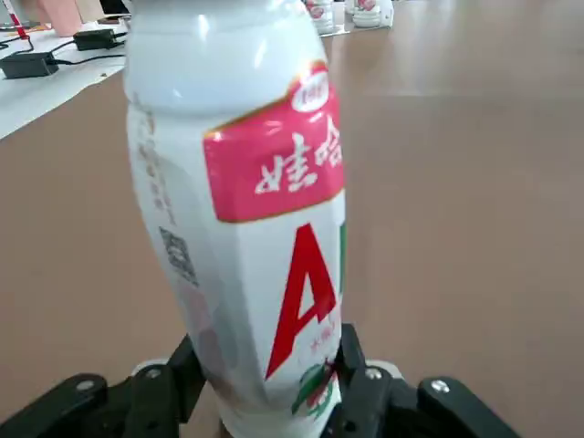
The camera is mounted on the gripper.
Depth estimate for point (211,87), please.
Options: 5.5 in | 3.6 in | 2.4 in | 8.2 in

2.4 in

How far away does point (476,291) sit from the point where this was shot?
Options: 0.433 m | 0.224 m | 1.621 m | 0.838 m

0.224 m

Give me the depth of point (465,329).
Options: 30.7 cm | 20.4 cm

20.4 cm

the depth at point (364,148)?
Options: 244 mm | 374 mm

374 mm

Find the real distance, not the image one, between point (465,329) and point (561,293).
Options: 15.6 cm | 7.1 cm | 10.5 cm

7.1 cm

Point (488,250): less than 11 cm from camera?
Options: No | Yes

No

